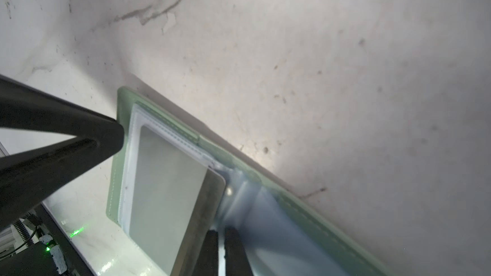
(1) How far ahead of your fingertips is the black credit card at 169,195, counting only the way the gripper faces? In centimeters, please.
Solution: 2.5 centimeters.
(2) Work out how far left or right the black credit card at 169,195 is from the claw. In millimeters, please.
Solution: Left 31 millimeters.
